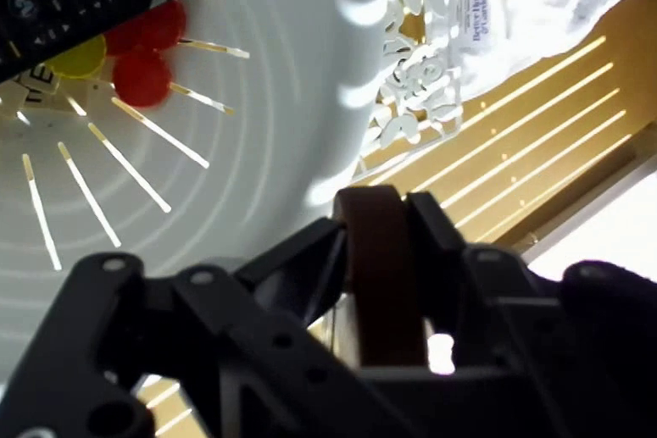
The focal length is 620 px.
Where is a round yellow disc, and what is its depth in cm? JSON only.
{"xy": [80, 59], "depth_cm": 29.7}
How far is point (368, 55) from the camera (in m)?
0.229
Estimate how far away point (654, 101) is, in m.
0.584
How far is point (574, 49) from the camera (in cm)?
51.0
